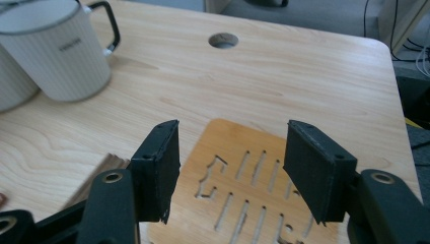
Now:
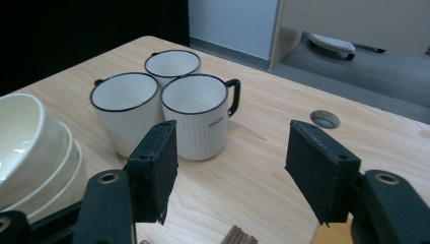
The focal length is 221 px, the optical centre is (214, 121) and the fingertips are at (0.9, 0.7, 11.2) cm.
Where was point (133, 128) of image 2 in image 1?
out of view
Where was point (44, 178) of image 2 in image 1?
out of view
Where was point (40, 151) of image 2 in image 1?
out of view
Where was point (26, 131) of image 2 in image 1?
out of view
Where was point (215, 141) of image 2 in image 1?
[86, 74]
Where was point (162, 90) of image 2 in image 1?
out of view
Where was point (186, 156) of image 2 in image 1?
[56, 96]
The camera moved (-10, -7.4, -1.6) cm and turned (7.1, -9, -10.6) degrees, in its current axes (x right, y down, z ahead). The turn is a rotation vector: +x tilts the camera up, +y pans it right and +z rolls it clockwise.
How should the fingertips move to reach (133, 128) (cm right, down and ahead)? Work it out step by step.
In image 1: out of view, so can't triangulate
Estimated depth ≈ 27.9 cm
Right of the camera = (x − centre x) × depth ÷ focal length = (133 − 214) × 27.9 ÷ 221 = -10.2 cm
Down from the camera = (y − centre y) × depth ÷ focal length = (128 − 121) × 27.9 ÷ 221 = 0.9 cm
From the fingertips = (right, down, depth) − fingertips = (-10.2, 0.9, 27.9) − (0.9, 0.7, 11.2) = (-11.1, 0.2, 16.7) cm
Between the fingers? no
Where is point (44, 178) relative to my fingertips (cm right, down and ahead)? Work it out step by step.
In image 1: out of view, so can't triangulate
Estimated depth ≈ 19.6 cm
Right of the camera ≈ -15.3 cm
Down from the camera ≈ 5.1 cm
From the fingertips = (right, down, depth) − fingertips = (-15.3, 5.1, 19.6) − (0.9, 0.7, 11.2) = (-16.2, 4.4, 8.4) cm
Between the fingers? no
